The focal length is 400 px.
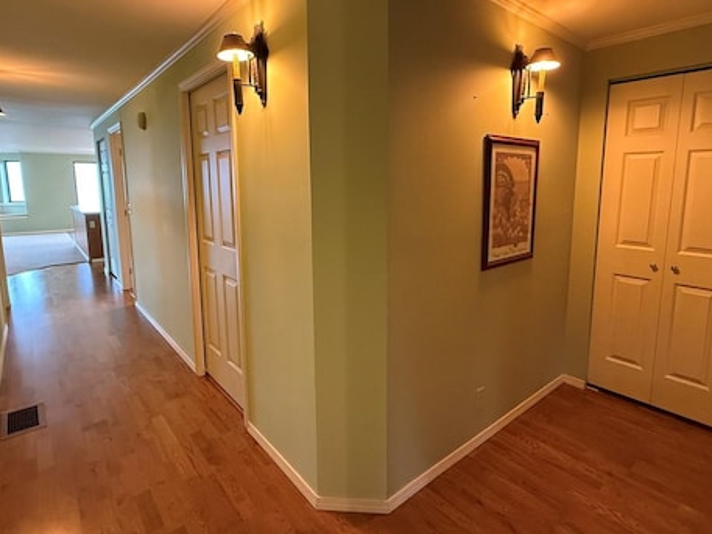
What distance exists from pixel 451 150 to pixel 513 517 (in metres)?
1.64

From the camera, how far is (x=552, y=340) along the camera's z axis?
2.73 metres

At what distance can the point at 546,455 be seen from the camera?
220cm

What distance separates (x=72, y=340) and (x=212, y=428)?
220cm

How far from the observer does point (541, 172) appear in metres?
2.32

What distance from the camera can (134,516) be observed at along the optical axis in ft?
6.33

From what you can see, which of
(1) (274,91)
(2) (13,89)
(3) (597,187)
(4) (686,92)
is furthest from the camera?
(2) (13,89)

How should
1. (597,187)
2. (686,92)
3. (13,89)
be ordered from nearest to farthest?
(686,92)
(597,187)
(13,89)

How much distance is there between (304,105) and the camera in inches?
62.7

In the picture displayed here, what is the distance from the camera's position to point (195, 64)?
2516mm

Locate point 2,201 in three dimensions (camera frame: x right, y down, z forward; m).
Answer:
(-8.87, -1.71, 10.55)

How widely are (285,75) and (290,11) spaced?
248mm

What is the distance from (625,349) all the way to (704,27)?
1.92 metres

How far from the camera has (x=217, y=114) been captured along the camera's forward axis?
2455 mm

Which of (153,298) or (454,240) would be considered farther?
(153,298)

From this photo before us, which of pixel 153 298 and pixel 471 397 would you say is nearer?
pixel 471 397

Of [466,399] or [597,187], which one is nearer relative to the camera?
[466,399]

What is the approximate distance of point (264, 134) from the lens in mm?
1886

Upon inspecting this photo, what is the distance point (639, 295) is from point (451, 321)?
1429 mm

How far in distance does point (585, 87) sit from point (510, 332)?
166 cm

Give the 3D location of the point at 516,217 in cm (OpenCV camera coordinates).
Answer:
(90, -28, 219)

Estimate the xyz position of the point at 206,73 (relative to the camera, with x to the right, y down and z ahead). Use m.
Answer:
(-0.88, -1.16, 2.37)

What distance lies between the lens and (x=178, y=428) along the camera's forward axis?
254cm
